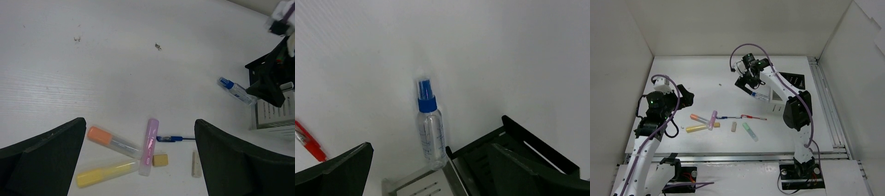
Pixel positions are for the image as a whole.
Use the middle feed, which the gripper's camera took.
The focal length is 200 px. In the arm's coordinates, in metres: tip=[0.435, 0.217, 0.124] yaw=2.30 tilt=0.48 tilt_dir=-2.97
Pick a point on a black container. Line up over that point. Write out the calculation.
Black container: pixel (530, 154)
Spot straight below the gripper: (405, 97)
Error right in the image ≈ 0.139 m
Error up in the image ≈ -0.064 m
Image right, in the arm's axes = (cos(yaw), sin(yaw)) = (cos(2.30), sin(2.30)) = (-0.666, 0.746)
Image up, in the arm's axes = (-sin(yaw), cos(yaw)) = (-0.746, -0.666)
Move = error right · image right + error up · image up = 0.139 · (-0.666, 0.746) + (-0.064) · (-0.746, -0.666) = (-0.045, 0.146) m
Goal = tip + move = (0.435, 0.217) + (-0.045, 0.146) = (0.390, 0.363) m
Length of the move = √((-0.045)² + 0.146²) = 0.153 m
Lined up before moving (within 0.02 m)? 0.153 ≥ 0.02, so no
